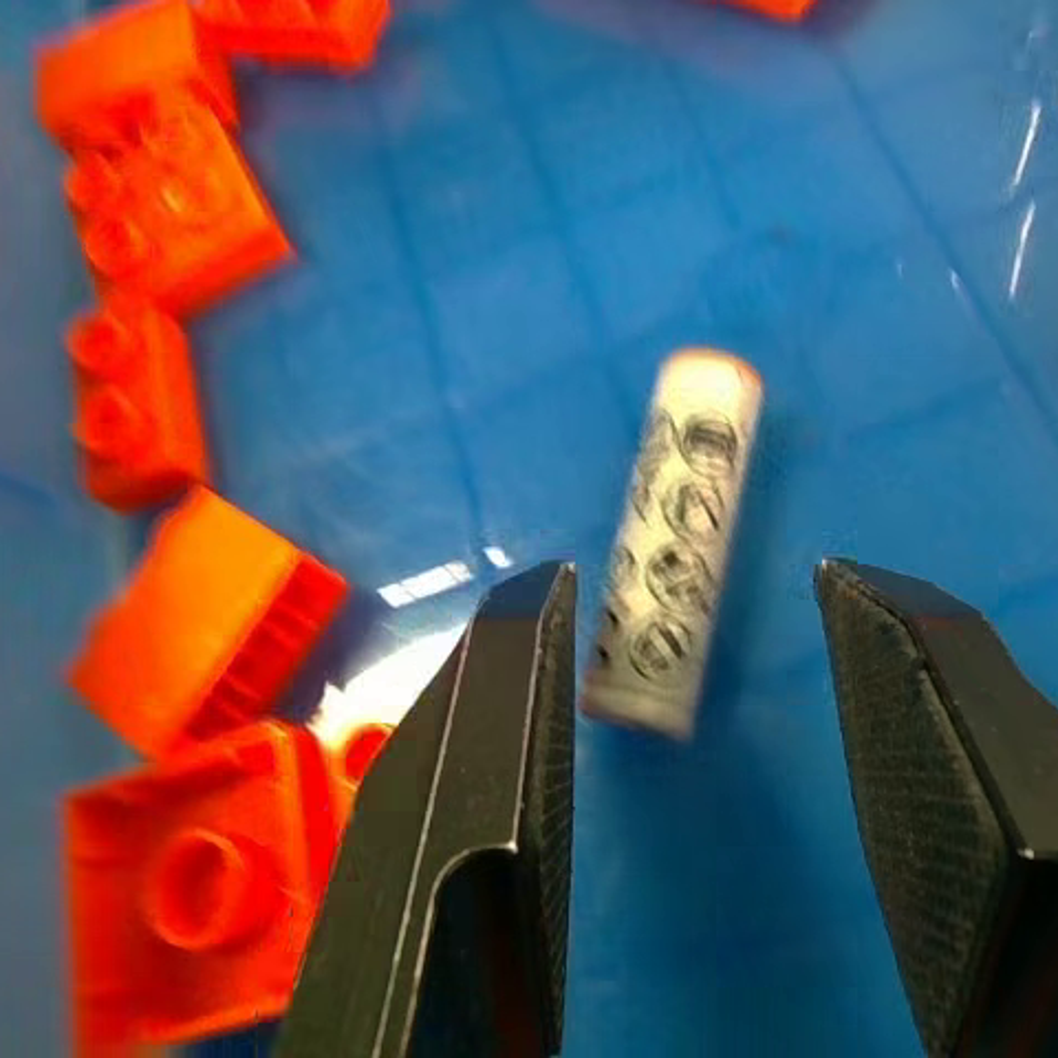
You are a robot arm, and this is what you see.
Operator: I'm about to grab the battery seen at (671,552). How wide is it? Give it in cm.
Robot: Around 1.5 centimetres
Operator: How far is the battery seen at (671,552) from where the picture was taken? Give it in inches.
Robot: Around 4.5 inches
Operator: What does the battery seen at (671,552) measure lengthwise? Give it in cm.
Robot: Around 5.4 centimetres
